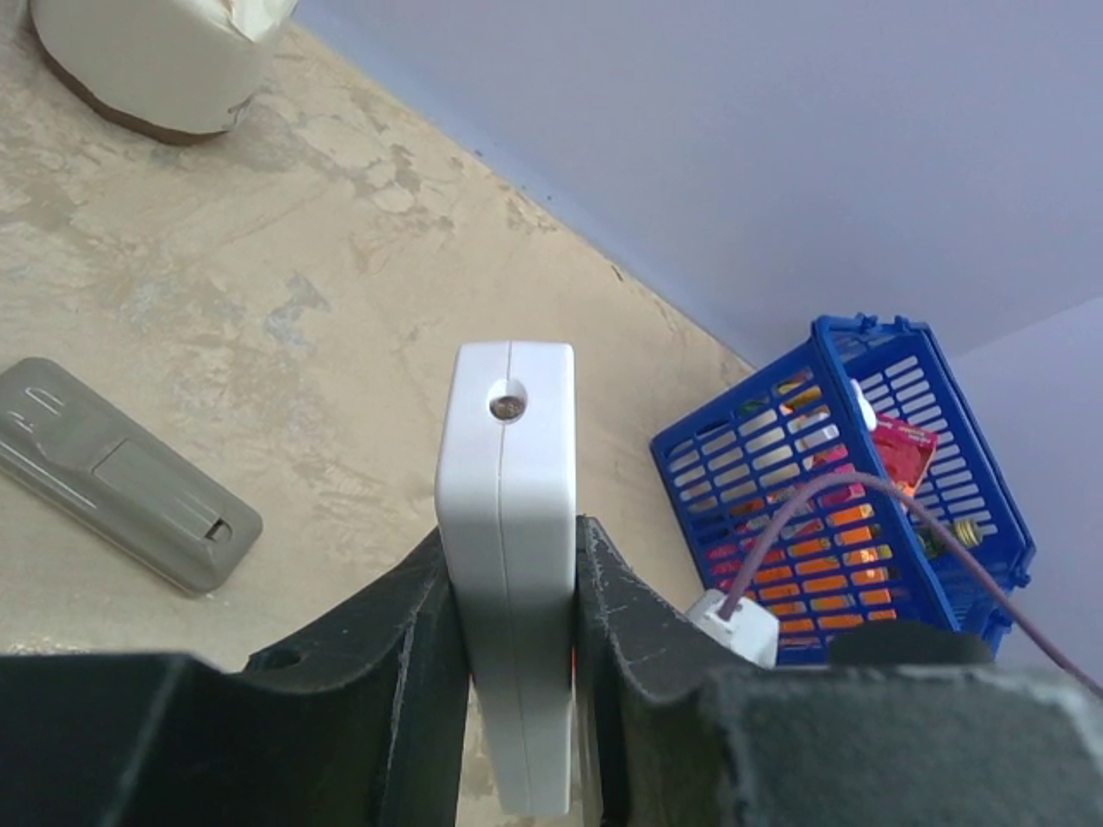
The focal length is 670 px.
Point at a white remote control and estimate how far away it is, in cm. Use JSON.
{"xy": [507, 447], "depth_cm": 9.6}
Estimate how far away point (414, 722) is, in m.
0.077
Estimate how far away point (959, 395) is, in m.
0.783
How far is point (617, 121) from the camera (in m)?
0.642
